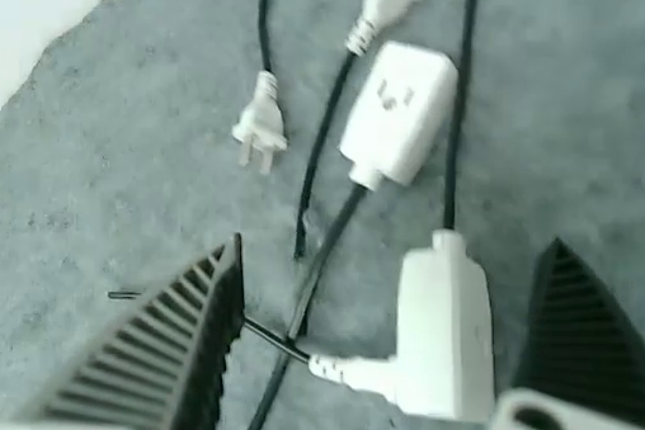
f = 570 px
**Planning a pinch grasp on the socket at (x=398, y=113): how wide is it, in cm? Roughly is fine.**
About 3 cm.

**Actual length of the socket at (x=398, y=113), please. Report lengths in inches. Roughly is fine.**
About 2 in.

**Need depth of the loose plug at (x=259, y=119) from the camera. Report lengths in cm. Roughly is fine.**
About 26 cm.

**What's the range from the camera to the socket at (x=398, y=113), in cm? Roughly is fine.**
About 22 cm.

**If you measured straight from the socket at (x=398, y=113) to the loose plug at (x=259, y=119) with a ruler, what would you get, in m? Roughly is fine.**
About 0.07 m.

